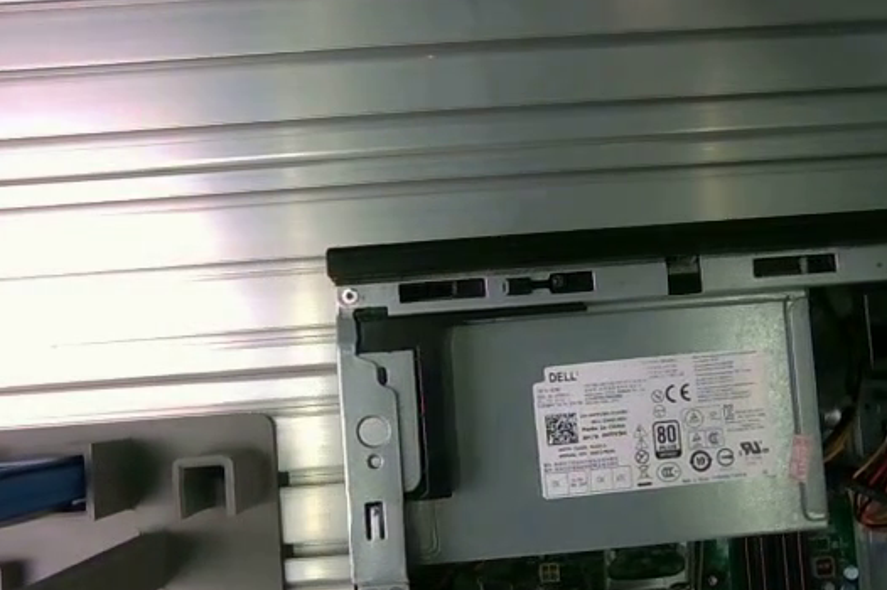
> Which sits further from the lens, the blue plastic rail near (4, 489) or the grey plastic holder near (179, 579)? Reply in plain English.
For the grey plastic holder near (179, 579) versus the blue plastic rail near (4, 489), the deeper object is the grey plastic holder.
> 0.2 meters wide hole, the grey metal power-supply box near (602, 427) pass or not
Yes.
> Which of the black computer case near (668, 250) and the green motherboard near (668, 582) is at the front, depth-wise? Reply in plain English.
Comparing how far the black computer case near (668, 250) and the green motherboard near (668, 582) are from the camera, the nearer is the black computer case.
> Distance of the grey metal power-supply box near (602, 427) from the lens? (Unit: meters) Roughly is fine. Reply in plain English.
The estimated depth of the grey metal power-supply box near (602, 427) from the camera is 0.22 meters.
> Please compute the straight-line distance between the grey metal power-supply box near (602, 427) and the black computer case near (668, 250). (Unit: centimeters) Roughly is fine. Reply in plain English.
The grey metal power-supply box near (602, 427) and the black computer case near (668, 250) are 6 centimeters apart.
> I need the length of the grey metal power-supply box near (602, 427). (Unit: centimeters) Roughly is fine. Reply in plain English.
The length of the grey metal power-supply box near (602, 427) is about 12 centimeters.
